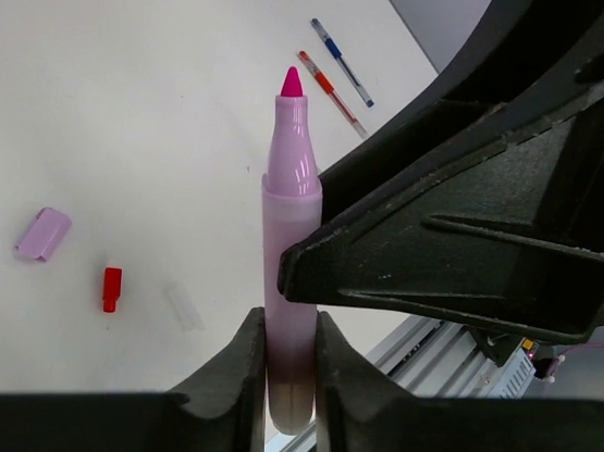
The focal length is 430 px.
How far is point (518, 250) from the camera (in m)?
0.107
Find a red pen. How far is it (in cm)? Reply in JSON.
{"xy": [331, 92], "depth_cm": 56.1}
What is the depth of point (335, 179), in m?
0.119
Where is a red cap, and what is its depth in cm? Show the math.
Position in the image: (111, 289)
Endpoints: (111, 266), (111, 312)
Size in the image = 312 - 266 = 46 px
Actual size ≈ 3.5 cm
Depth = focal length · actual size / size in the image = 430 · 3.5 / 46 = 32.7 cm
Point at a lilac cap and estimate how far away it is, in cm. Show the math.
Position in the image: (41, 234)
Endpoints: (27, 259), (60, 211)
Size in the image = √((60 - 27)² + (259 - 211)²) = 58 px
Actual size ≈ 4.4 cm
Depth = focal length · actual size / size in the image = 430 · 4.4 / 58 = 32.6 cm
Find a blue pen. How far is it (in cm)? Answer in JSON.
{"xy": [342, 62], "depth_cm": 59.9}
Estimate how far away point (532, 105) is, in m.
0.090
